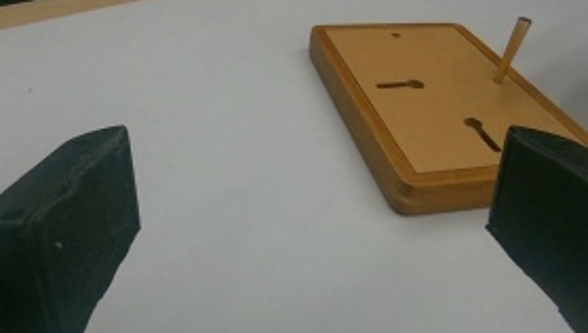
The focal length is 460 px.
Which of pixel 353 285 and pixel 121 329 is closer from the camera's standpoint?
pixel 121 329

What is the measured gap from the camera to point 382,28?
13.51 inches

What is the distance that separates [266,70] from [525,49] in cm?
22.6

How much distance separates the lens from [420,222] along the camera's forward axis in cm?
22.2

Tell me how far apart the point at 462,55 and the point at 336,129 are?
115 mm

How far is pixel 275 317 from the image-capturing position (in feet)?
0.57

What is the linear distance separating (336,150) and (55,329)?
20.2 centimetres

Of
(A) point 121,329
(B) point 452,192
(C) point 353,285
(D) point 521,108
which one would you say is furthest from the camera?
(D) point 521,108

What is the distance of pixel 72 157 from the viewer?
8.3 centimetres

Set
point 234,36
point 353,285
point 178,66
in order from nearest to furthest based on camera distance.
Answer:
point 353,285
point 178,66
point 234,36

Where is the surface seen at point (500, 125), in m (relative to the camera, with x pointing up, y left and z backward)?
(0.023, -0.114, -0.254)

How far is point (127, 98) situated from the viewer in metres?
0.28

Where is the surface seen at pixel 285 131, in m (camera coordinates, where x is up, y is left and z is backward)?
(0.020, 0.005, -0.268)

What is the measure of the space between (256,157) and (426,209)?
0.09m

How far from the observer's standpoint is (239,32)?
364mm

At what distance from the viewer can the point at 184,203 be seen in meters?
0.22

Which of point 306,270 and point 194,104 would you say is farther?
point 194,104

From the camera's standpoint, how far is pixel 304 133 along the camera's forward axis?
0.27 metres

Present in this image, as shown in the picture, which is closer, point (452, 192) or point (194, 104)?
point (452, 192)

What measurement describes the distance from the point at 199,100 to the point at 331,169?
0.10 metres

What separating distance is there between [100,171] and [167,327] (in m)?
0.10

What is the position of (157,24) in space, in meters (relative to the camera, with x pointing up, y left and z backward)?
(0.113, 0.109, -0.364)

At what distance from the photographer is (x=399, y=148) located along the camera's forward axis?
232mm
